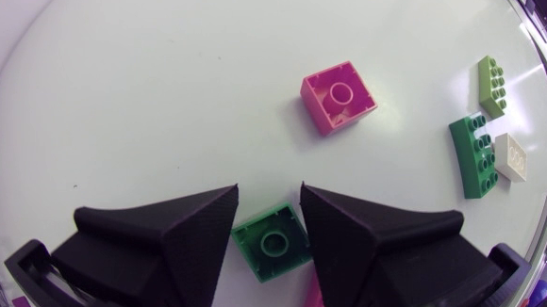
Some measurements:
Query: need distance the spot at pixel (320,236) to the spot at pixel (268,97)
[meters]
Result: about 0.087 m
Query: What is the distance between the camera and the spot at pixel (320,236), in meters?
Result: about 0.075 m
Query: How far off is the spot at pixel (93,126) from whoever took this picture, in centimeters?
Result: about 12.6 cm
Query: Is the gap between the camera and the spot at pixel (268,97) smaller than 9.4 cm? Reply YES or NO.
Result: NO
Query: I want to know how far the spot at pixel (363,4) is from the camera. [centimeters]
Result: about 14.2 cm
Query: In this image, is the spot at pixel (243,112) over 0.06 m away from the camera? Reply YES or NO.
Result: YES
